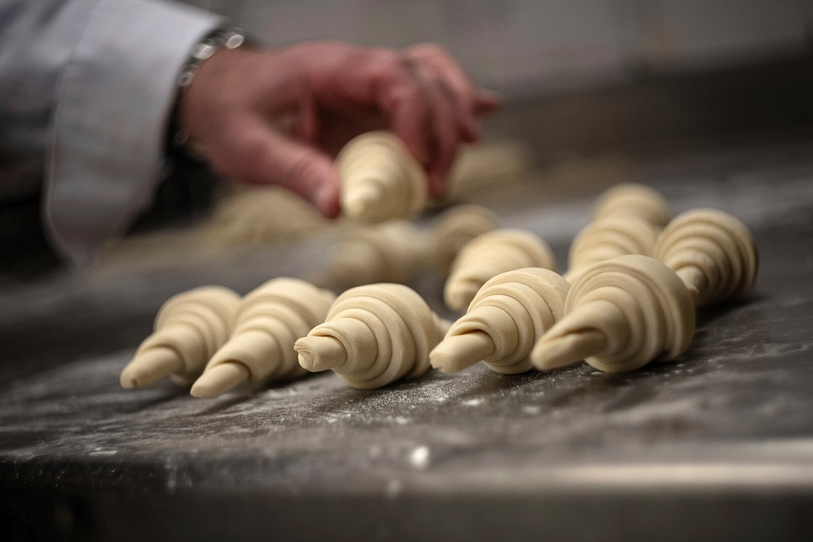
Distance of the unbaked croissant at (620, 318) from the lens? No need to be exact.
18 inches
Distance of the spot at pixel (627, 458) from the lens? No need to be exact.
16 inches
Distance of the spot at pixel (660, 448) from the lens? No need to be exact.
16 inches
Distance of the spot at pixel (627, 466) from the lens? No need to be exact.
16 inches
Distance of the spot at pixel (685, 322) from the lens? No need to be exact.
19 inches
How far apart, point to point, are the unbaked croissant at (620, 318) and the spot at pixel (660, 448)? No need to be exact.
3 inches
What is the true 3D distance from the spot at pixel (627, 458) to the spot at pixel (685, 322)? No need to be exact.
3 inches
